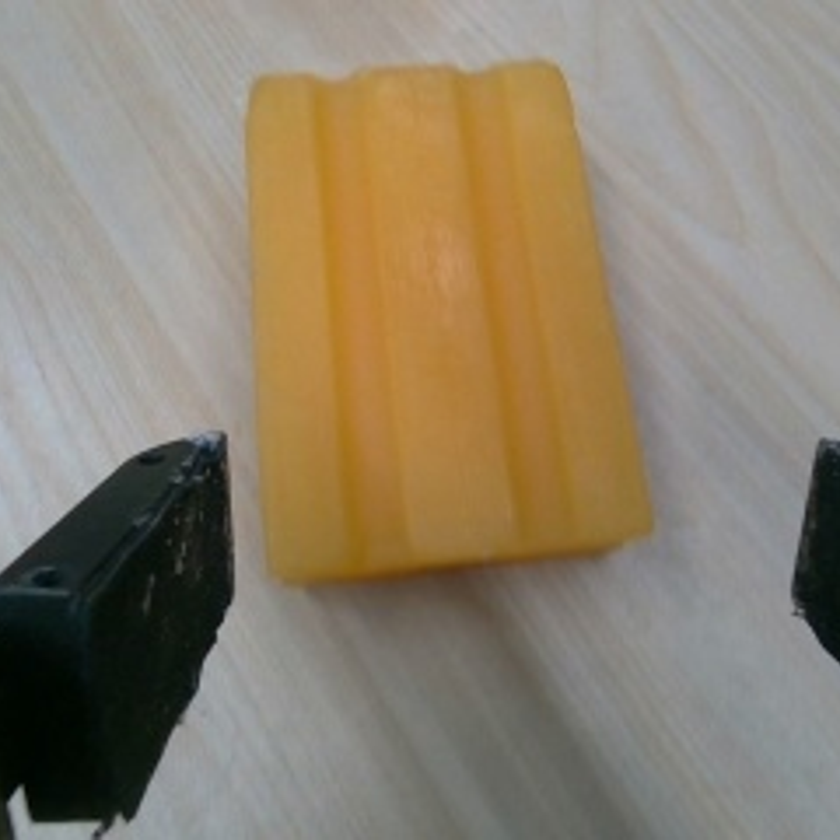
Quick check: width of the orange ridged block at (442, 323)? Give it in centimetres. About 7.0 cm.
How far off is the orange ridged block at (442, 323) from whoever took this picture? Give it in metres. About 0.148 m.
